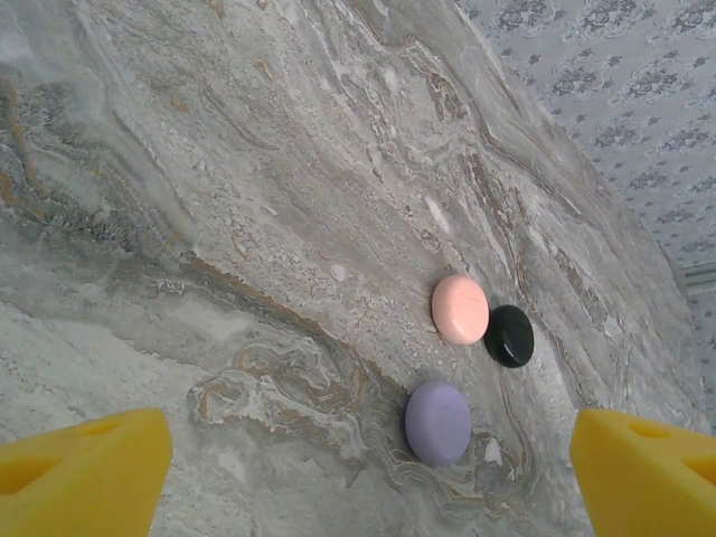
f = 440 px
Which is the more distant of pixel (376, 176) and pixel (235, 357)? Tell me briefly.
Answer: Looks like pixel (376, 176).
distance from camera to pixel (72, 269) (cm)? Roughly is fine. Tell me briefly.
Answer: Looks like 17 cm.
Pixel (201, 73) is how far from the camera (cm)? Roughly is fine. Tell me briefly.
Answer: Looks like 23 cm.
How far is pixel (154, 440) to pixel (351, 186) (cm)? Roughly is fine. Tell me briefly.
Answer: roughly 22 cm
Estimate the distance between the camera and pixel (114, 348). Report lengths in cm. Roughly is fine. Tell me briefly.
Answer: Approximately 17 cm.
does pixel (351, 186) sit further than 20 cm away from the lens
Answer: yes
